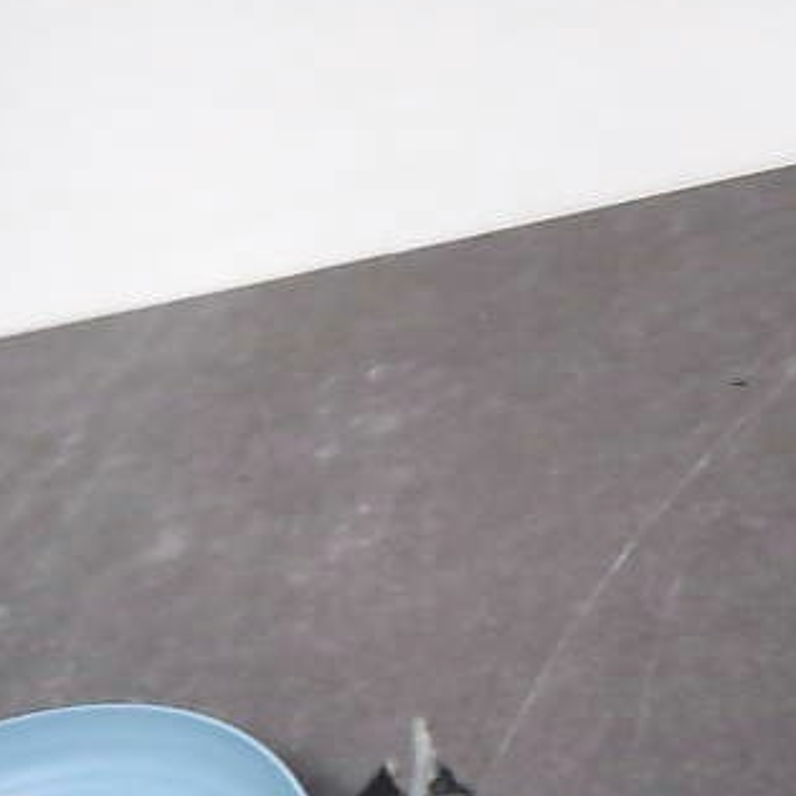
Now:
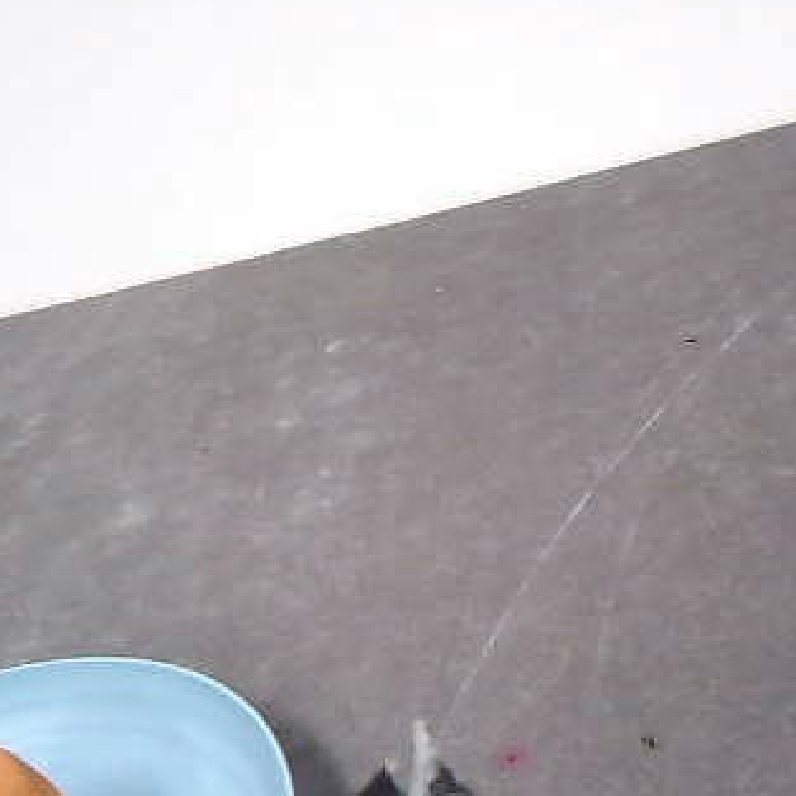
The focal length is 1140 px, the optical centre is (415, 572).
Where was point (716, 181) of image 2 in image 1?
[766, 212]
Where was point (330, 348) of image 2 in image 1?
[372, 375]
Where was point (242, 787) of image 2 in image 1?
out of view
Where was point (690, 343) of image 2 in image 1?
[740, 386]
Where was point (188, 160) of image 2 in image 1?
[233, 177]
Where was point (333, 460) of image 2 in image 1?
[372, 495]
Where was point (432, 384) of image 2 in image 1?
[473, 418]
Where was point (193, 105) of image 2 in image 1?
[240, 122]
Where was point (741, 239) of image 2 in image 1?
[792, 276]
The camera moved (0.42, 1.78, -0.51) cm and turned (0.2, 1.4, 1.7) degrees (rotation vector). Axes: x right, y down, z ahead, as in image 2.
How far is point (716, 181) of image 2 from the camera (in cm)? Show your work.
Same point in image 1: (766, 212)
Lens distortion: small
With the camera's turn undone = (766, 212) rotated by (-0.2, -1.4, -1.7) degrees = (725, 209)
Shift in y = 209 - 181 = 28 px
Pixels from centre = 209 - 572 = -363 px
Depth = (focal length × move down - pixels from centre × move ahead) / shift = (1140 × 1.78 - (-363) × (-0.51)) / 28 = (2029.2 - 185.13) / 28 = 1844.07 / 28 = 65.9 cm
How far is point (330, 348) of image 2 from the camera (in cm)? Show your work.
Same point in image 1: (372, 375)
Lens distortion: small
With the camera's turn undone = (372, 375) rotated by (-0.2, -1.4, -1.7) degrees = (338, 381)
Shift in y = 381 - 348 = 33 px
Pixels from centre = 381 - 572 = -191 px
Depth = (focal length × move down - pixels from centre × move ahead) / shift = (1140 × 1.78 - (-191) × (-0.51)) / 33 = (2029.2 - 97.41) / 33 = 1931.79 / 33 = 58.5 cm
